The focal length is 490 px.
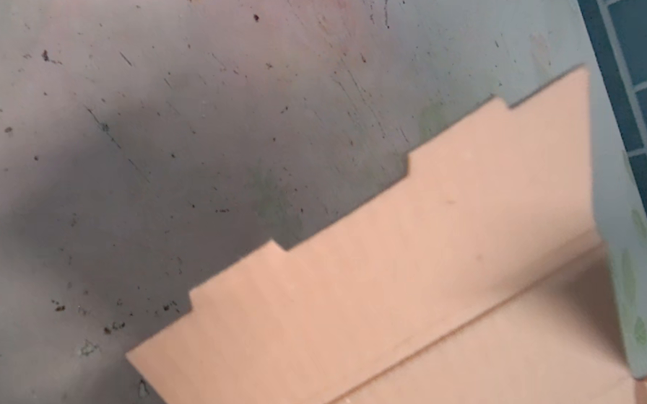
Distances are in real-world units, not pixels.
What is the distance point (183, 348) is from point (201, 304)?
0.010 meters

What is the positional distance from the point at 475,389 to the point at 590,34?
2.105 feet

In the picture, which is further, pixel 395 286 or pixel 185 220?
pixel 185 220

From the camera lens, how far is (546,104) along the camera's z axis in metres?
0.105

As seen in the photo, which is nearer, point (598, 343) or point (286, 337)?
point (286, 337)

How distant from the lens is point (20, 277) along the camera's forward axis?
0.116 meters

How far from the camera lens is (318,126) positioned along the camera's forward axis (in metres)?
0.236

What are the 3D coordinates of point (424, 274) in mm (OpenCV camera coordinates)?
(19, 15, 112)

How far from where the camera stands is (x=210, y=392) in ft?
0.331

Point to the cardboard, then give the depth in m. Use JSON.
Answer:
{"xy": [443, 373], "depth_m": 0.125}

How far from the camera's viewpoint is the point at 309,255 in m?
0.098

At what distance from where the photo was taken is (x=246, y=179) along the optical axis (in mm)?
192

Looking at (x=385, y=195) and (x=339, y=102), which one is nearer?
(x=385, y=195)

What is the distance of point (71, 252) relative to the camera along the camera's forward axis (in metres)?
0.130

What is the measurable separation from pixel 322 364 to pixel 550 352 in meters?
0.058

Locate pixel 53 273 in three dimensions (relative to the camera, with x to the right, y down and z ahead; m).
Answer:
(-0.077, 0.019, 0.124)

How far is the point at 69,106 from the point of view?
0.141 meters
